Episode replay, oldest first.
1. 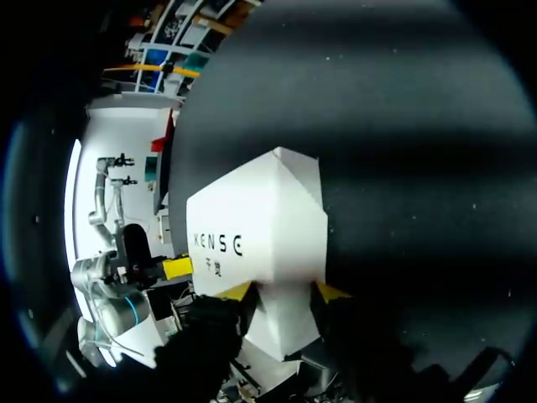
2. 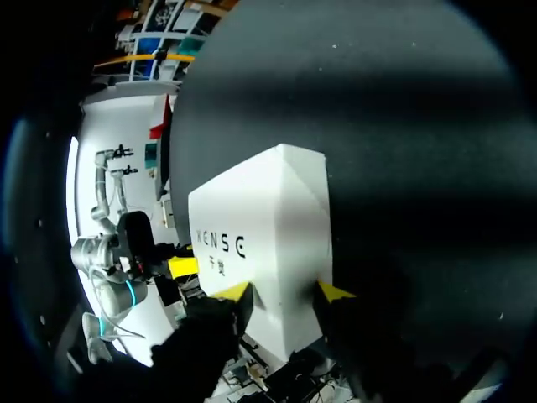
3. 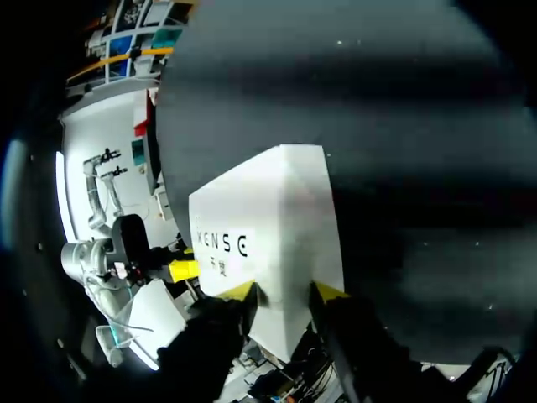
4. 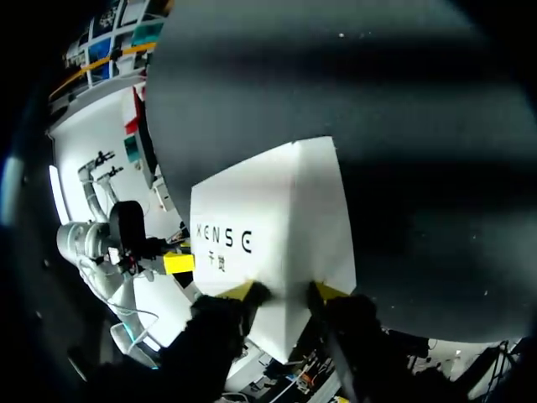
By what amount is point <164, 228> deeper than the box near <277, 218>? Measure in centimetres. 251.2 cm.
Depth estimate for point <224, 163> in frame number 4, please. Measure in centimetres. Estimated at 21.9 cm.
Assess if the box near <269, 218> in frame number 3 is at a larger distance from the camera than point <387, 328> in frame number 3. no
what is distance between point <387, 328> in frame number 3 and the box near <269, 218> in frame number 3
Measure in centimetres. Just about 15.0 cm.
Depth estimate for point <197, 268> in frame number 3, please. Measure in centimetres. Around 20.9 cm.
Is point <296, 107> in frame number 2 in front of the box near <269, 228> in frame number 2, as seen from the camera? no
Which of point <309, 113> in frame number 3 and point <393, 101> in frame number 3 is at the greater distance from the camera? That's point <309, 113> in frame number 3.
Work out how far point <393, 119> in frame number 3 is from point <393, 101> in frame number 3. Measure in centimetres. Best guess: 1.1 cm.
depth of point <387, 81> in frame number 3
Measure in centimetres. Roughly 6.6 cm.
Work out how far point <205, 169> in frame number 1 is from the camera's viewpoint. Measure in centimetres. Close to 29.5 cm.
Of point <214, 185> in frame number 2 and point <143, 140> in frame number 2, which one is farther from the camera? That would be point <143, 140> in frame number 2.
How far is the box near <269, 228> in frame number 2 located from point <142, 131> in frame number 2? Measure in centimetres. It's about 351.6 cm.
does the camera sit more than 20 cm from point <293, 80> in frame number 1 no
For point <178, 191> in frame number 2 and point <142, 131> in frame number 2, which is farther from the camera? That's point <142, 131> in frame number 2.
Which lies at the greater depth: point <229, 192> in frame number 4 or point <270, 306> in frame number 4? Point <229, 192> in frame number 4, I'd say.
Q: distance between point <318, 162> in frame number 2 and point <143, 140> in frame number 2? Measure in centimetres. They're about 343.9 cm apart.
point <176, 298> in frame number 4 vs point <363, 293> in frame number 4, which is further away It would be point <176, 298> in frame number 4.
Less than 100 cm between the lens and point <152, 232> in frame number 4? no
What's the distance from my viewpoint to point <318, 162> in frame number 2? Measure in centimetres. The depth is 10.9 cm.
